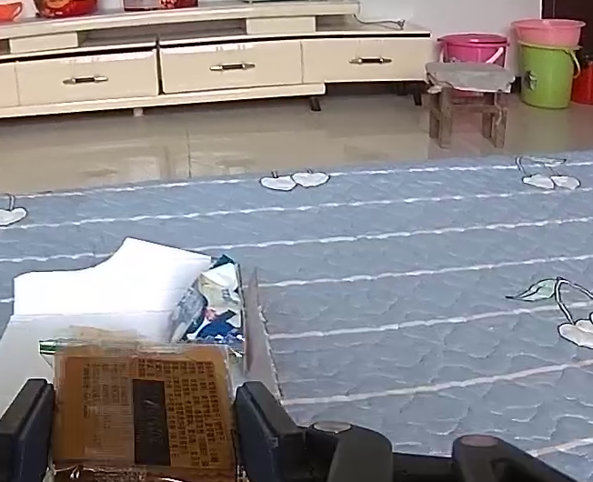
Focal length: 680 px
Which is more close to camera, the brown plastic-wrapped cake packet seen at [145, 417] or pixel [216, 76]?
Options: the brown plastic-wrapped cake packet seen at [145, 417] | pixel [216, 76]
the brown plastic-wrapped cake packet seen at [145, 417]
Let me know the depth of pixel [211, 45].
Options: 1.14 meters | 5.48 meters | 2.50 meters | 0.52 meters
2.50 meters
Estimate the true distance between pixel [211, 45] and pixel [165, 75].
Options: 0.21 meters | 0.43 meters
0.21 meters
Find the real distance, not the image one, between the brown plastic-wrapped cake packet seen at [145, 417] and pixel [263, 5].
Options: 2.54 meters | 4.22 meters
2.54 meters
